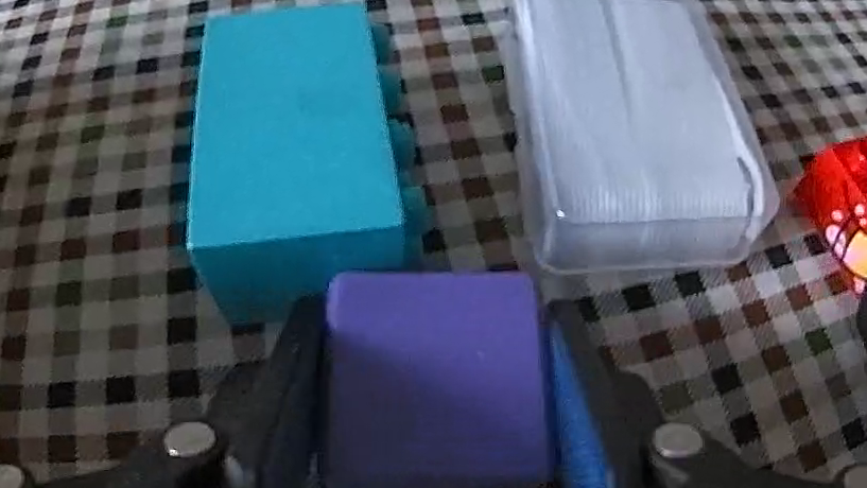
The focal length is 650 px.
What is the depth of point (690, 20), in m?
0.16
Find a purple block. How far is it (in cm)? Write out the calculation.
Location: (437, 360)
Opposite edges: (326, 385), (547, 385)
Apparent size = 547 - 326 = 221 px
Physical size: about 3.6 cm
Distance = focal length * physical size / apparent size = 650 * 3.6 / 221 = 10.6 cm
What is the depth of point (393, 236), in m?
0.11
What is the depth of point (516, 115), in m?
0.15
